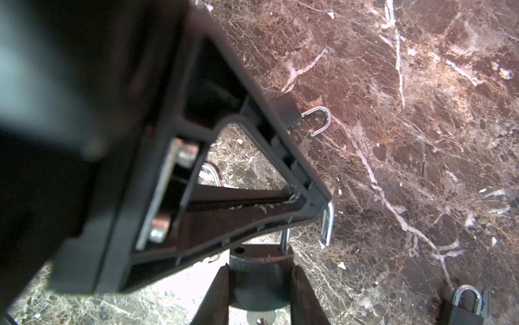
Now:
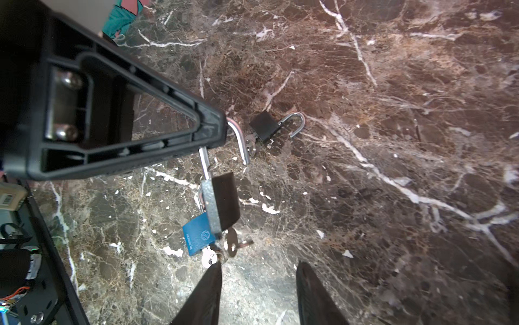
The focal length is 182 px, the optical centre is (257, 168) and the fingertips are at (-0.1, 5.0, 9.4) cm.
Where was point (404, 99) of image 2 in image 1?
[422, 131]
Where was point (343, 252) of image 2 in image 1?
[338, 263]
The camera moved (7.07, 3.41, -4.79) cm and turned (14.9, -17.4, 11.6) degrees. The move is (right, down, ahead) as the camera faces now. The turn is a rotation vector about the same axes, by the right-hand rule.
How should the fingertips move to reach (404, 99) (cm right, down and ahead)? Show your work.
Match in image 1: (422, 131)
Lens distortion: small
Without the rotation = (422, 131) rotated by (-14.9, 17.4, -11.6) degrees = (538, 123)
Disparity in x = 538 - 404 = 134 px
Pixels from centre = 538 - 257 = 281 px
Depth = (focal length · move right - pixels from centre · move ahead) / disparity = (182 · 7.07 - 281 · (-4.79)) / 134 = (1286.74 - (-1345.99)) / 134 = 2632.73 / 134 = 19.6 cm
Right of the camera ≈ 15.9 cm
Down from the camera ≈ -7.0 cm
Offset = (right, down, depth) - fingertips = (15.9, -7.0, 19.6) - (-0.1, 5.0, 9.4) = (16.0, -12.0, 10.2) cm
Between the fingers? no
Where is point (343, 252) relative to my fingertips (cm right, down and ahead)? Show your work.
Match in image 1: (338, 263)
Lens distortion: small
Without the rotation = (338, 263) rotated by (-14.9, 17.4, -11.6) degrees = (484, 338)
Disparity in x = 484 - 343 = 141 px
Pixels from centre = 484 - 257 = 227 px
Depth = (focal length · move right - pixels from centre · move ahead) / disparity = (182 · 7.07 - 227 · (-4.79)) / 141 = (1286.74 - (-1087.33)) / 141 = 2374.07 / 141 = 16.8 cm
Right of the camera ≈ 8.0 cm
Down from the camera ≈ 7.3 cm
Offset = (right, down, depth) - fingertips = (8.0, 7.3, 16.8) - (-0.1, 5.0, 9.4) = (8.1, 2.3, 7.4) cm
Between the fingers? no
